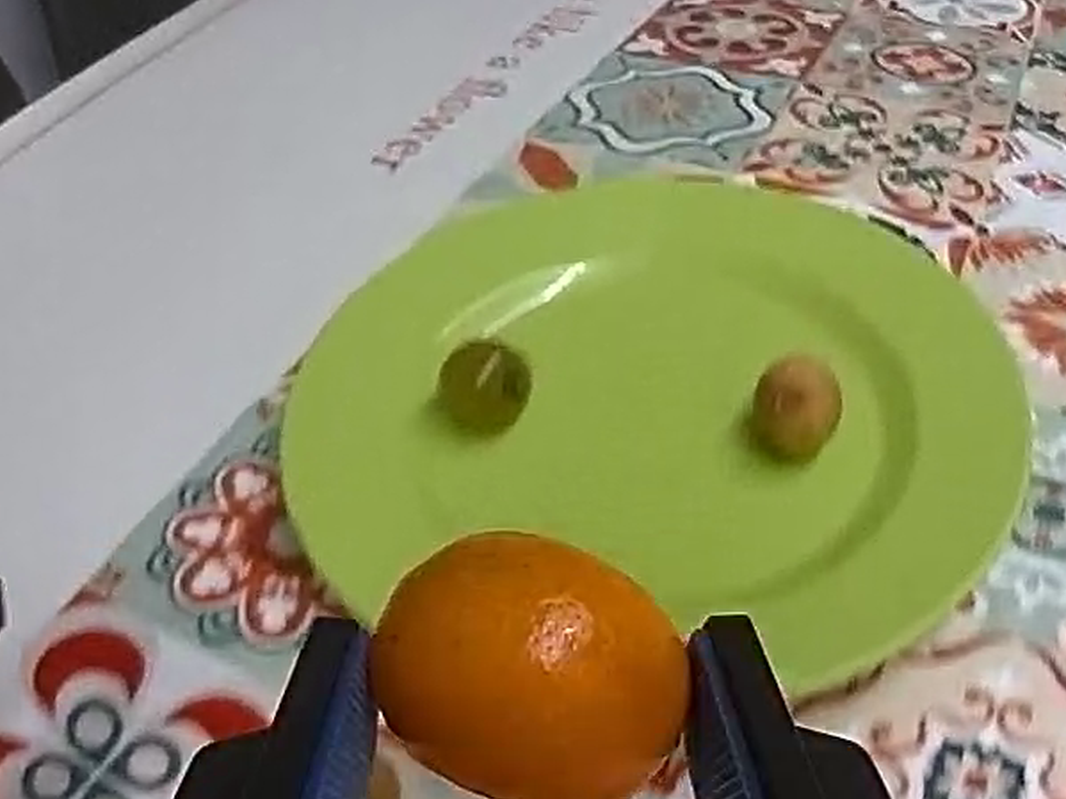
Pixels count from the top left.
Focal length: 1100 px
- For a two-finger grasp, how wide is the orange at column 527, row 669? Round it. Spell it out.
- Three centimetres.
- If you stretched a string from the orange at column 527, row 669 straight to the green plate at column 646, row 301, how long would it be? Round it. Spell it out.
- Twenty-seven centimetres.
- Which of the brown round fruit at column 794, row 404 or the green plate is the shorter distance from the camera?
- The brown round fruit.
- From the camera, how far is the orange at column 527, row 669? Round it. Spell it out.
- Eleven centimetres.
